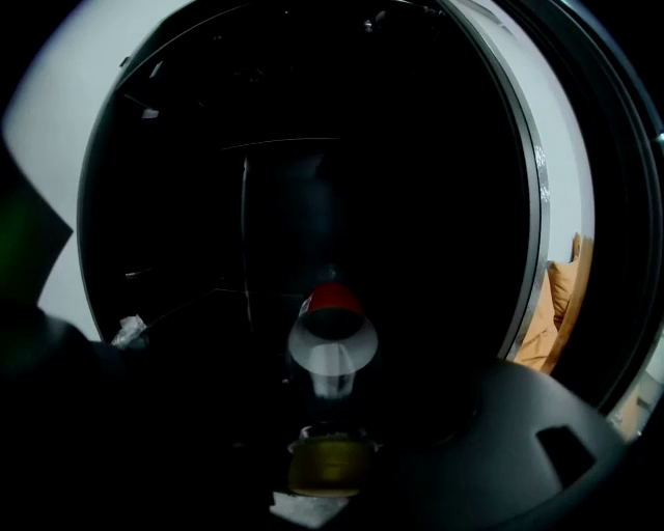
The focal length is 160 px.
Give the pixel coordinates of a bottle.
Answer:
(330, 346)

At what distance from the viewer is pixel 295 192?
295mm

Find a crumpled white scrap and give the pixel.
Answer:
[129, 330]
